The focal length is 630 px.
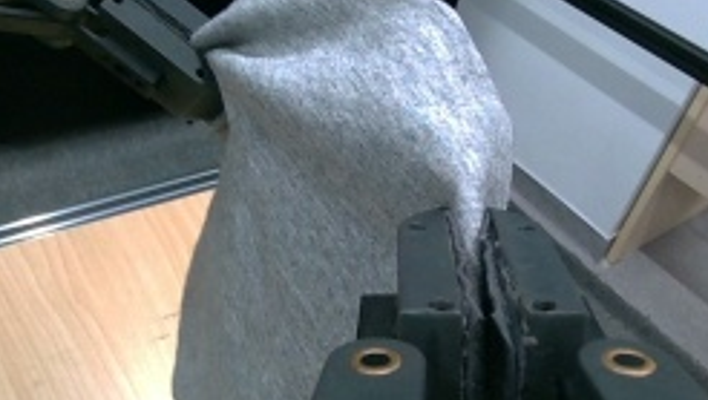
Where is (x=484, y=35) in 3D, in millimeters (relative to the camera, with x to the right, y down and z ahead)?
(374, -464, 1756)

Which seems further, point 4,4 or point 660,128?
point 660,128

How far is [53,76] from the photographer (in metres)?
1.565

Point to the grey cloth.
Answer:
(338, 136)

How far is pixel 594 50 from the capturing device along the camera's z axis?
4.838 feet

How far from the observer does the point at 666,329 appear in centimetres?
146.0

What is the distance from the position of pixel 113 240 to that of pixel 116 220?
0.097 feet

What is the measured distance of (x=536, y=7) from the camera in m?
1.580

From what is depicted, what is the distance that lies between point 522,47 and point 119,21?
1609 mm

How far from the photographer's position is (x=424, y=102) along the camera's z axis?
12.5 cm

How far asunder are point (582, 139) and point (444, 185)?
1.576 meters

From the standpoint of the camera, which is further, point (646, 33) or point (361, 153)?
point (646, 33)

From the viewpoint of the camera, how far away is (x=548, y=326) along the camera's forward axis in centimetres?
7.7

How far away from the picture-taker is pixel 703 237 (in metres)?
1.759

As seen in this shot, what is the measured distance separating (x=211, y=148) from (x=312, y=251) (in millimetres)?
1664

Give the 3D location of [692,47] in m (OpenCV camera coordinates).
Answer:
(0.563, -0.255, 0.995)

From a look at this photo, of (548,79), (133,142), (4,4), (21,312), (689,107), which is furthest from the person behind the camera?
(133,142)

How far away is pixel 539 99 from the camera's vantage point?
1.655 m
